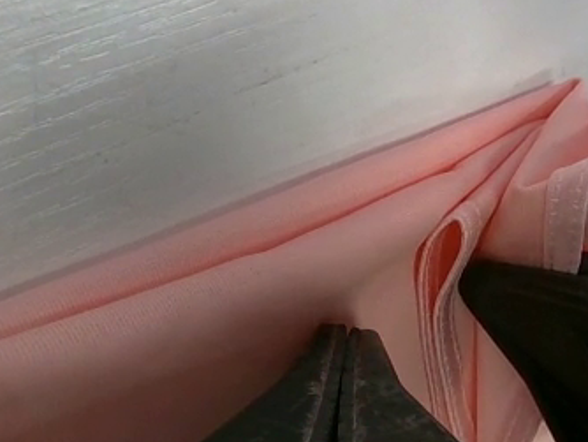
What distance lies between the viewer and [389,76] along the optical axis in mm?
149

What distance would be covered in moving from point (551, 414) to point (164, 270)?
0.312 ft

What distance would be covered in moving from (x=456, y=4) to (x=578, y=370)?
8.7 centimetres

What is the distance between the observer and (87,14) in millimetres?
110

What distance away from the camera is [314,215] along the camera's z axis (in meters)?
0.141

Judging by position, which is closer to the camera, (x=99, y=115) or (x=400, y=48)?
(x=99, y=115)

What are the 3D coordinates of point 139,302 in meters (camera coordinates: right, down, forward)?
(-0.026, 0.014, 0.121)

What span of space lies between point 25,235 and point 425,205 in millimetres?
83

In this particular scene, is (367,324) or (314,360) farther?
(367,324)

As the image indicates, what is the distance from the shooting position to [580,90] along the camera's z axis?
17.8 cm

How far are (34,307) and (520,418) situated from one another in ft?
0.453

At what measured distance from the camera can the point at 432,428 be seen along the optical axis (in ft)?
0.282

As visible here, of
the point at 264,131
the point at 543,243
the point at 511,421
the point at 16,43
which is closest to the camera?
the point at 16,43

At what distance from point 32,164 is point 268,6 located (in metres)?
0.050

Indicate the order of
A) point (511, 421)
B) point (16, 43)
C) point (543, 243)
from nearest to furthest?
1. point (16, 43)
2. point (543, 243)
3. point (511, 421)

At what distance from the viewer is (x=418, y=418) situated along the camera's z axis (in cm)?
9.0

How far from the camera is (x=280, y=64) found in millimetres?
132

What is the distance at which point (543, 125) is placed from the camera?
0.173 meters

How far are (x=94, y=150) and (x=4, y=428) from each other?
46 millimetres

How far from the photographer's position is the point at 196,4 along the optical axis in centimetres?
12.0

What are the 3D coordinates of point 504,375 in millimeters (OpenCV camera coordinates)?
(59, 43, 185)

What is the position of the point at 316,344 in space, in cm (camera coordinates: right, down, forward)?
(0.4, 2.3, 13.0)

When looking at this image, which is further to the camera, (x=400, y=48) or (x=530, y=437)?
(x=530, y=437)
